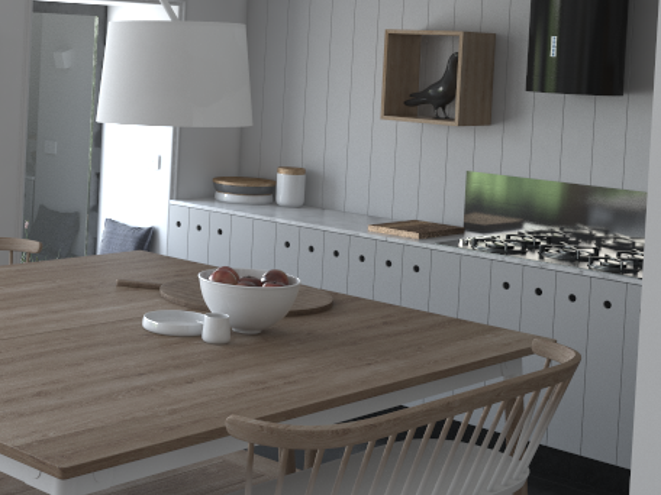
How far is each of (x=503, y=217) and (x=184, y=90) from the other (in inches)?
130

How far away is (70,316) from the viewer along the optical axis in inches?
158

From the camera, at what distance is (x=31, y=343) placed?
11.9ft

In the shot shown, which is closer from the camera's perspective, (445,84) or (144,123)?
(144,123)

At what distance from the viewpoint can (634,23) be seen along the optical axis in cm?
600

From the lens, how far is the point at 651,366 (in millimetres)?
2158

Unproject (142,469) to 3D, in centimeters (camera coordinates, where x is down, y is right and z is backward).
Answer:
(50, -42, -292)

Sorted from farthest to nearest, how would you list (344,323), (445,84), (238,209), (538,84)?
(238,209)
(445,84)
(538,84)
(344,323)

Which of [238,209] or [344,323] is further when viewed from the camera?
[238,209]

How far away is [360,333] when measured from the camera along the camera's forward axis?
4104 millimetres

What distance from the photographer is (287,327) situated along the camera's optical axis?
410 centimetres

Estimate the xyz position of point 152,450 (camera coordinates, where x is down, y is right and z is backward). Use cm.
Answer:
(44, -38, -284)

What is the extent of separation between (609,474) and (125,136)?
3.17 m

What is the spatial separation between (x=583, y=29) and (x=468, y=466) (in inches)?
99.9

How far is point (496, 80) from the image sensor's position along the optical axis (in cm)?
644

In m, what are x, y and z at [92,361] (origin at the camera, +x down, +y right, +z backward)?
(0.31, -0.64, -3.49)

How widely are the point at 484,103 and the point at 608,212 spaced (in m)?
0.77

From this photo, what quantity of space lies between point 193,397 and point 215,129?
4.20 m

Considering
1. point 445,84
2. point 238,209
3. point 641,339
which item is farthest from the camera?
point 238,209

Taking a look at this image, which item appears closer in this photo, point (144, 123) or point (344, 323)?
point (144, 123)

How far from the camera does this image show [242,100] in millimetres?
3567

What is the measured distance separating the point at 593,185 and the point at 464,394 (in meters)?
3.14

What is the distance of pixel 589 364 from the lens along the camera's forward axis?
568cm
